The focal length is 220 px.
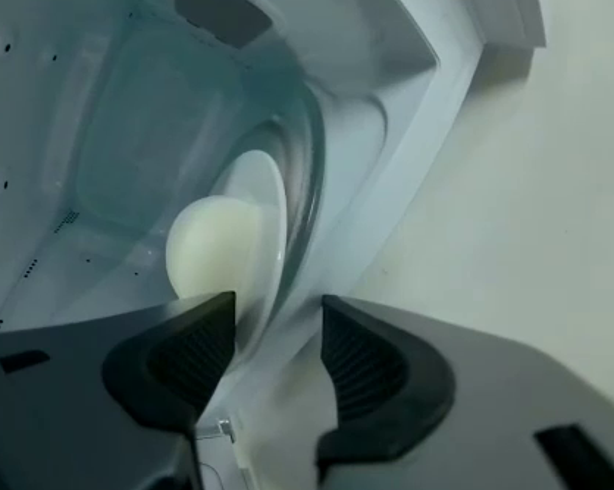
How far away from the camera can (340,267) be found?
0.359 feet

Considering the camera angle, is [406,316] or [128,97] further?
[128,97]

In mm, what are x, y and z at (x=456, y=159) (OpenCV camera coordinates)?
(84, -43, 106)

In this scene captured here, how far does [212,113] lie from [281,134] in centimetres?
16.3

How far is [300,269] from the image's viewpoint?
11.2cm

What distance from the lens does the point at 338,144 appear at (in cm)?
10.7

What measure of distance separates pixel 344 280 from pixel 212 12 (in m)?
0.199

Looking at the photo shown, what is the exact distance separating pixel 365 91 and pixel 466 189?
0.074 meters

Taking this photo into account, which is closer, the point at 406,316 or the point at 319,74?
the point at 406,316

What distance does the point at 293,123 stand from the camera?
0.443 feet

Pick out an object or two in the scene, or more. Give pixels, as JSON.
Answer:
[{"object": "clear glass turntable", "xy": [312, 159]}, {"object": "round white plate", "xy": [268, 206]}]

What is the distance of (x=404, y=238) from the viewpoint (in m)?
0.125

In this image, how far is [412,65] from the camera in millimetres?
72

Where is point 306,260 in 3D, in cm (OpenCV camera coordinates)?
(0.0, 0.8, 11.1)

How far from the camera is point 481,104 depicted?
94mm

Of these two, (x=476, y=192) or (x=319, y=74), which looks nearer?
(x=476, y=192)

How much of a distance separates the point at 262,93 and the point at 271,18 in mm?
111

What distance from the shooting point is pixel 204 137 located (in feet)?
0.824
